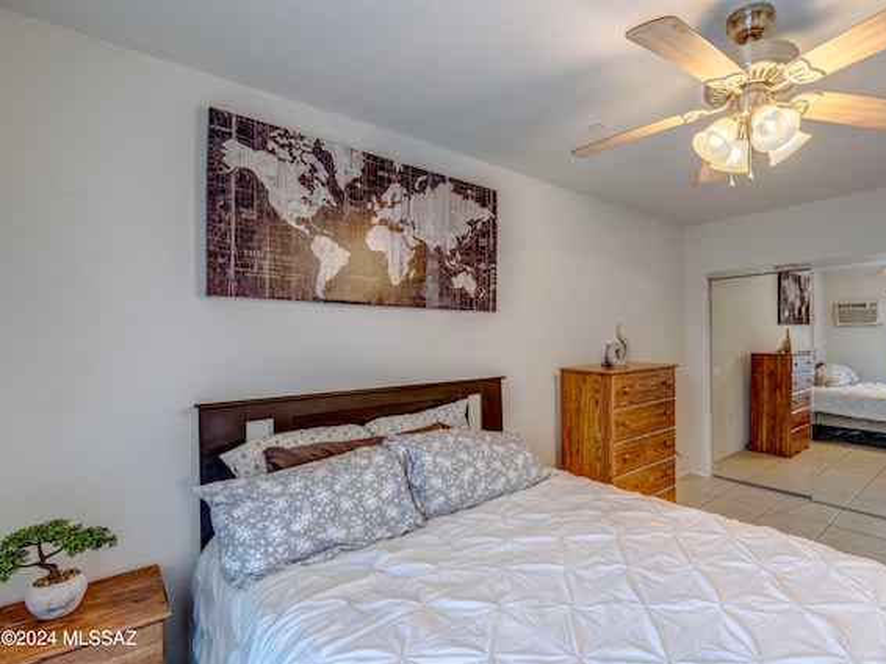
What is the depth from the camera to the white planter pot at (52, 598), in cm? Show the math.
Opposite edges: (25, 603), (88, 586)
Physical size parallel to the image plane ≈ 19.9 cm
Size in the image = √((88 - 25)² + (603 - 586)²) = 65 px
Focal length ≈ 460 px
Distance = focal length × physical size / size in the image = 460 × 19.9 / 65 = 140.8 cm
